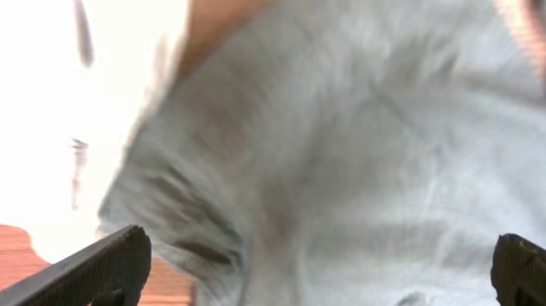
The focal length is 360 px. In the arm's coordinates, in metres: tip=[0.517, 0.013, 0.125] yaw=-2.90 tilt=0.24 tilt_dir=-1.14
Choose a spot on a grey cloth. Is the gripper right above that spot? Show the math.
Grey cloth: pixel (362, 144)
Going straight down, the gripper lands at: (331, 129)
Error right in the picture ≈ 0.019 m
Error up in the picture ≈ -0.009 m
Picture right, in the arm's axes = (cos(yaw), sin(yaw)) = (cos(-2.90), sin(-2.90)) = (-0.971, -0.239)
Picture up, in the arm's axes = (-sin(yaw), cos(yaw)) = (0.239, -0.971)
Move = error right · picture right + error up · picture up = 0.019 · (-0.971, -0.239) + (-0.009) · (0.239, -0.971) = (-0.021, 0.004) m
Goal = tip + move = (0.517, 0.013) + (-0.021, 0.004) = (0.496, 0.017) m
Distance to move = √((-0.021)² + 0.004²) = 0.021 m
Lined up (within 0.02 m)? 0.021 ≥ 0.02, so no
